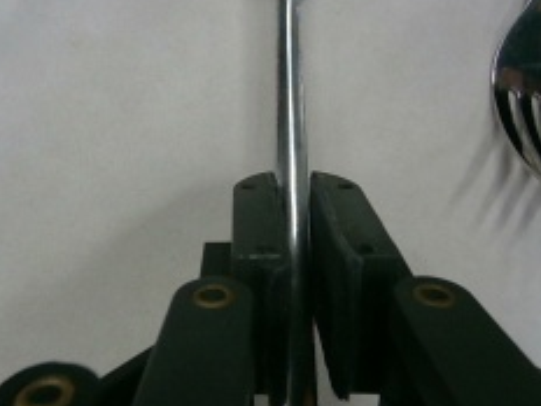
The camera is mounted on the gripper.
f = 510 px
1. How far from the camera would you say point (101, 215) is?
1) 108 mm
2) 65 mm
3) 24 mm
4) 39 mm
1
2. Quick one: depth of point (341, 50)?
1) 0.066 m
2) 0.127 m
2
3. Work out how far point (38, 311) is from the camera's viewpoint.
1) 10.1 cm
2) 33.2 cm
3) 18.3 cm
1
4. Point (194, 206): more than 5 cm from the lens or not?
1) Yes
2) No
1
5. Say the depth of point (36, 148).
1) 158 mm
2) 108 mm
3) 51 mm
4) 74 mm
2
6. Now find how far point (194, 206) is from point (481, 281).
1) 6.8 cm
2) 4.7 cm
1
